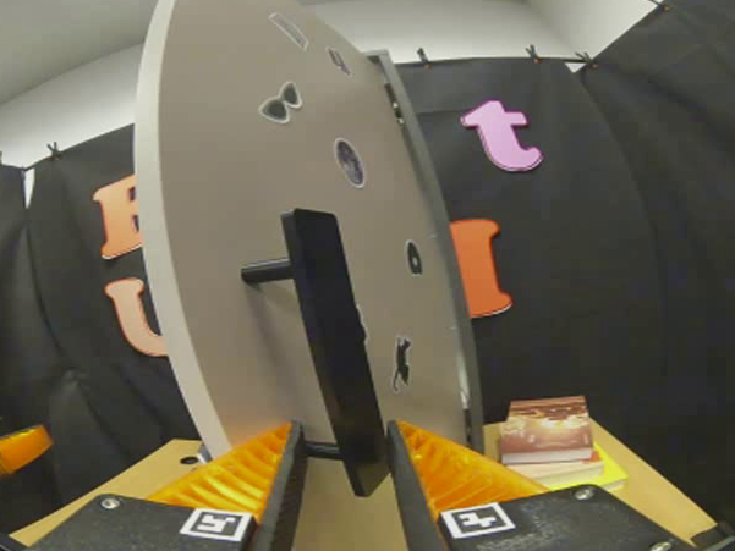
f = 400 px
farther from camera: point x=621, y=486 or point x=506, y=429?
[A] point x=506, y=429 [B] point x=621, y=486
[A]

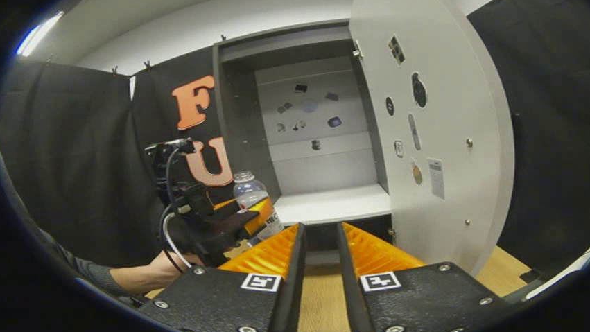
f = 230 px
farther from camera: point x=375, y=283 or point x=315, y=28?
[A] point x=375, y=283 [B] point x=315, y=28
[B]

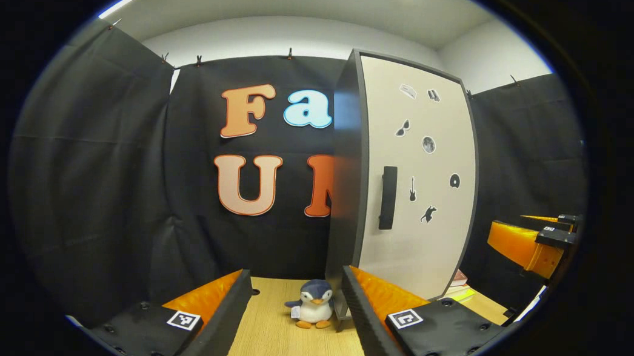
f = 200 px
farther from camera: point x=353, y=126 or point x=373, y=95?
[A] point x=353, y=126 [B] point x=373, y=95
[A]

